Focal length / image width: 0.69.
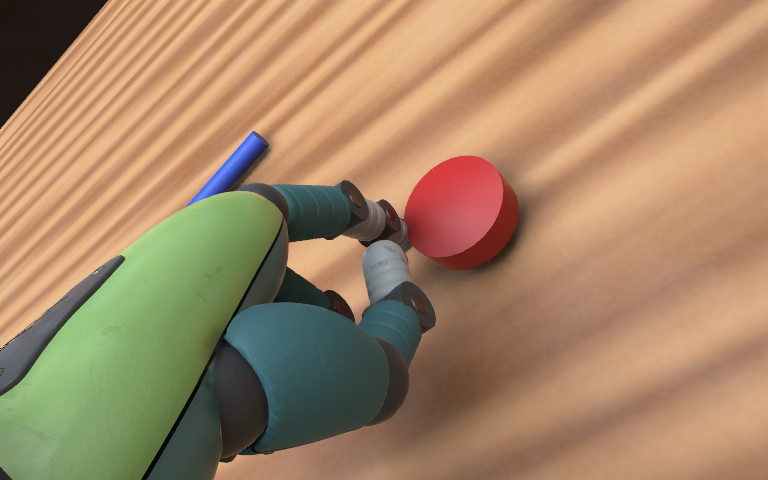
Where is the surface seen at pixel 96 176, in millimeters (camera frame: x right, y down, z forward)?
(-277, -61, 515)

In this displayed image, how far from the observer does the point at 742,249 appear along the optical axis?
0.162m

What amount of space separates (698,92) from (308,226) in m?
0.146

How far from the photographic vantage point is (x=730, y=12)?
19.5cm

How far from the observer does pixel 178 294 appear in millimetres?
95

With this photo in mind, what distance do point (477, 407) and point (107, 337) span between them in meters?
0.141

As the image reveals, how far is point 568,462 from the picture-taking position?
0.549 ft

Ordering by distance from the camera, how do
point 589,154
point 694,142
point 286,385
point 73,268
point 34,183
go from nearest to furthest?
point 286,385 < point 694,142 < point 589,154 < point 73,268 < point 34,183

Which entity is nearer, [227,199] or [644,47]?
[227,199]

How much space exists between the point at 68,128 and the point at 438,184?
59.0cm

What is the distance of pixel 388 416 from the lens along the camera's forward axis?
5.19 inches

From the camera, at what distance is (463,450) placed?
189 millimetres

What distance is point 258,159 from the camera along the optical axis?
35.0 cm

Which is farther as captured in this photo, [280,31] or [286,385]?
[280,31]

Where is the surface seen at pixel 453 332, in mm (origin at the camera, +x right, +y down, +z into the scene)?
(27, 36, 211)

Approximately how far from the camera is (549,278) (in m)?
0.196

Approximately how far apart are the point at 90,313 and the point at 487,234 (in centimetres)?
13.7

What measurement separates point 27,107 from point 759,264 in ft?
3.080

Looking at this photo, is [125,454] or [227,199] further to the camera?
[227,199]

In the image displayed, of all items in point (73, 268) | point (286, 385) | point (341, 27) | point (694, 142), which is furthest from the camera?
point (73, 268)

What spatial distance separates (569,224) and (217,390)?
0.490 ft

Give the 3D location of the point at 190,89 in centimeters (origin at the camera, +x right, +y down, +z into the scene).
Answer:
(-16.8, -13.0, 46.4)

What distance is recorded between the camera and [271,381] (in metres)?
0.095
